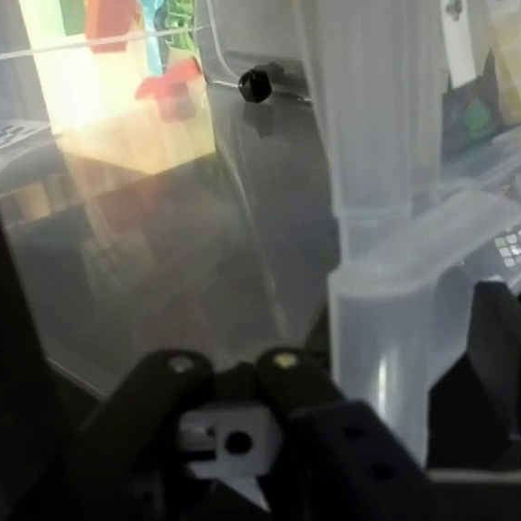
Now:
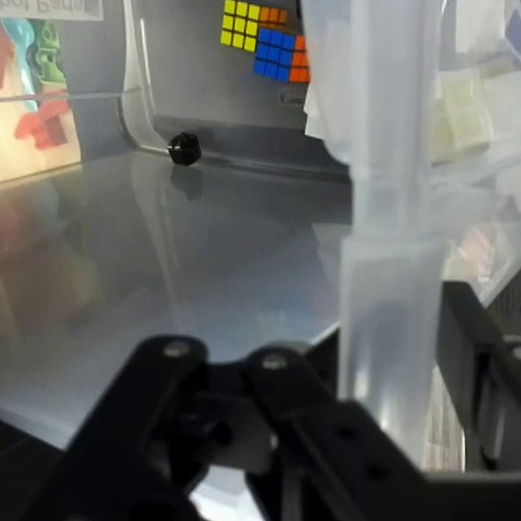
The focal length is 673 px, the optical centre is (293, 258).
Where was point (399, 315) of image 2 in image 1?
moved
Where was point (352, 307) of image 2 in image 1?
moved
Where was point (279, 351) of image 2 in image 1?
on the gripper
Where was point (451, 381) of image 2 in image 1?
on the gripper
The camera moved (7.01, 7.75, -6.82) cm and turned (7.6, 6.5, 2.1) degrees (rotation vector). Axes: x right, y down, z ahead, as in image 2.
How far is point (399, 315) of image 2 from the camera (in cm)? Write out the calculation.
Match in image 1: it moved, so can't triangulate
Estimated depth ≈ 13.4 cm
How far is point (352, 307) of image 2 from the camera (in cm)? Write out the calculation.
Match in image 1: it moved, so can't triangulate
Estimated depth ≈ 13.8 cm
